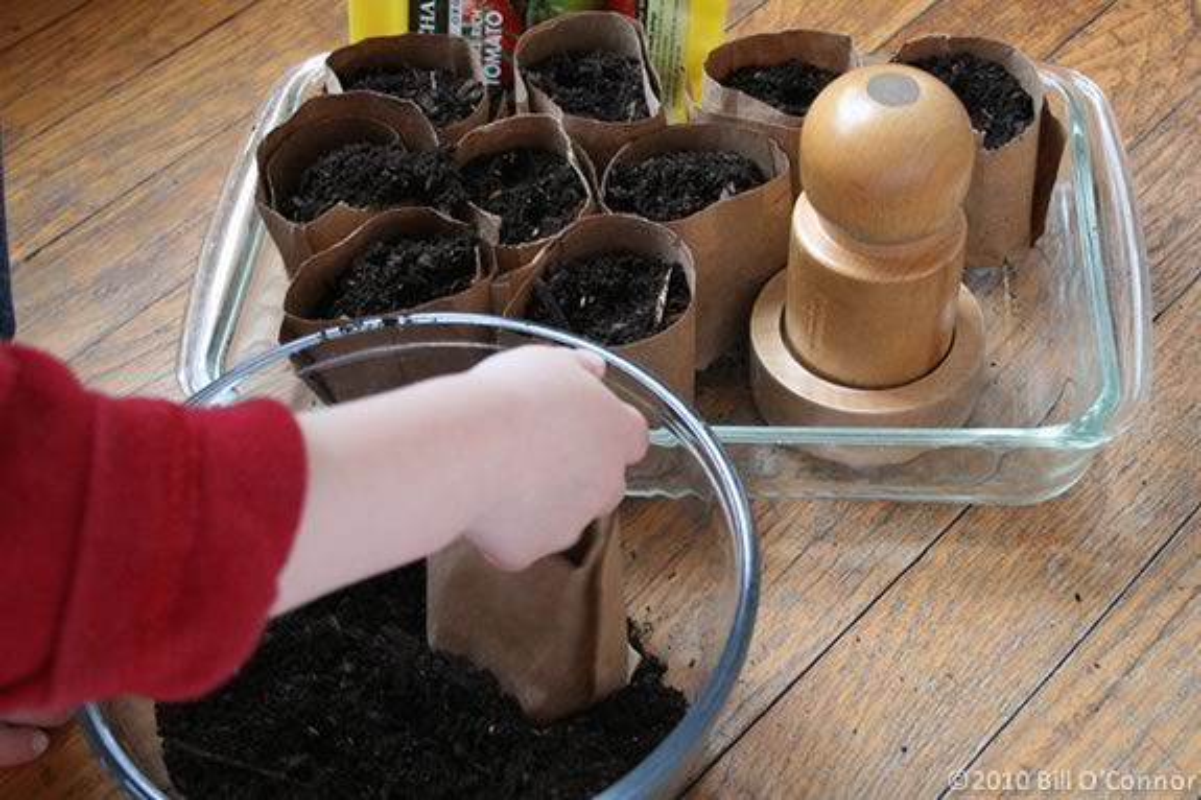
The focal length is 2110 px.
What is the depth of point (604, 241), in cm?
77.5
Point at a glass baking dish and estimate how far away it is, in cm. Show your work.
Position in the image: (1022, 306)
Endpoints: (195, 297), (1147, 356)
Span in the image = √((1147 − 195)² + (356 − 297)²) = 954 px
Real span ≈ 36.1 cm
Depth = focal length × real span / span in the image = 2110 × 36.1 / 954 = 79.8 cm
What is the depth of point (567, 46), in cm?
85.9
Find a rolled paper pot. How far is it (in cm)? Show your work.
Position in the image: (725, 230)
Endpoints: (713, 124), (738, 345)
Span in the image = √((738 − 713)² + (345 − 124)²) = 222 px
Real span ≈ 8.4 cm
Depth = focal length × real span / span in the image = 2110 × 8.4 / 222 = 79.8 cm
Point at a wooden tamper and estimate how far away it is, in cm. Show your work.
Position in the image: (876, 266)
Endpoints: (855, 425), (897, 65)
Span in the image = √((897 − 855)² + (425 − 65)²) = 362 px
Real span ≈ 12.8 cm
Depth = focal length × real span / span in the image = 2110 × 12.8 / 362 = 74.6 cm
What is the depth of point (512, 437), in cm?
59.8
